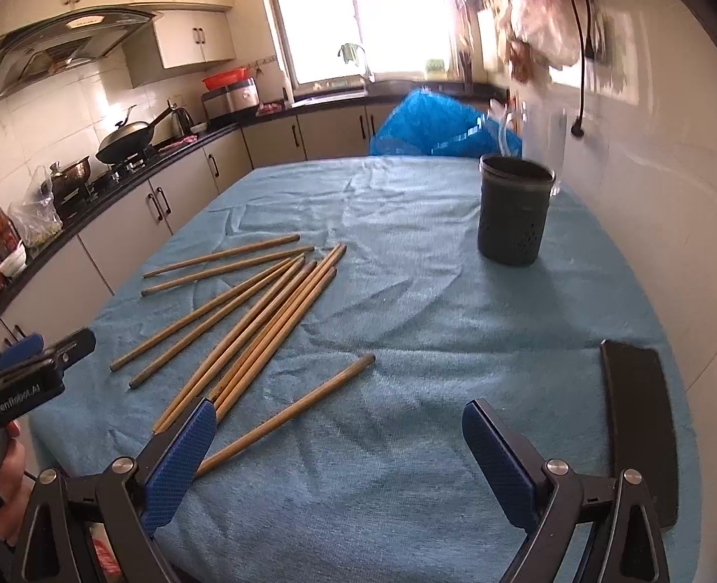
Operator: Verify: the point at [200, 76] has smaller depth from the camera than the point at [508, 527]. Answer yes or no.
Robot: No
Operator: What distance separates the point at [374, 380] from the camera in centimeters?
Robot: 21
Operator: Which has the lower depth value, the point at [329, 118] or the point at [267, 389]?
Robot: point at [267, 389]
